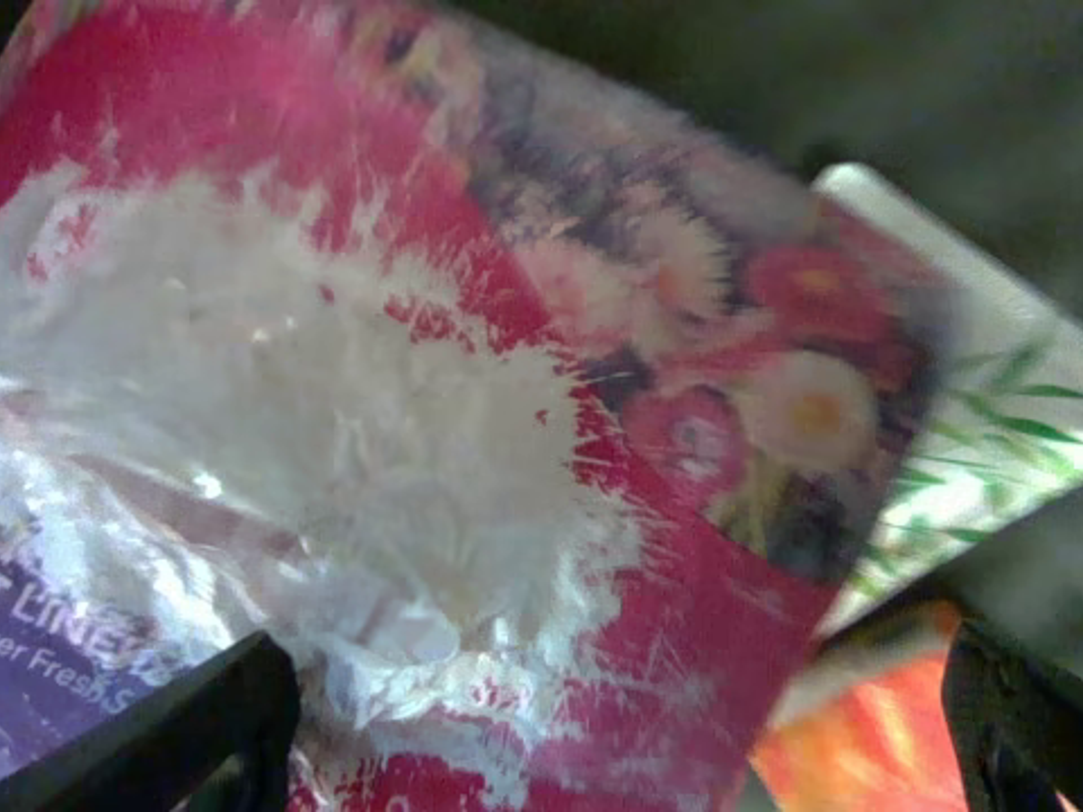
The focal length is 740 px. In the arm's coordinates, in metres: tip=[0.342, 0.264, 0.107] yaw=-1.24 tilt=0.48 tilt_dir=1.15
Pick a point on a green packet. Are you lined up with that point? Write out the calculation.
Green packet: at (1052, 407)
Going straight down, the gripper lands at: (744, 506)
Offset right in the picture ≈ 0.062 m
Offset up in the picture ≈ 0.027 m
Picture right, in the arm's axes = (cos(yaw), sin(yaw)) = (cos(-1.24), sin(-1.24)) = (0.325, -0.946)
Picture up, in the arm's axes = (-sin(yaw), cos(yaw)) = (0.946, 0.325)
Move = offset right × picture right + offset up × picture up = 0.062 × (0.325, -0.946) + 0.027 × (0.946, 0.325) = (0.046, -0.050) m
New position = tip + move = (0.342, 0.264) + (0.046, -0.050) = (0.388, 0.214) m
Length of the move = √(0.046² + (-0.050)²) = 0.068 m
Lined up (within 0.02 m)? 0.068 ≥ 0.02, so no
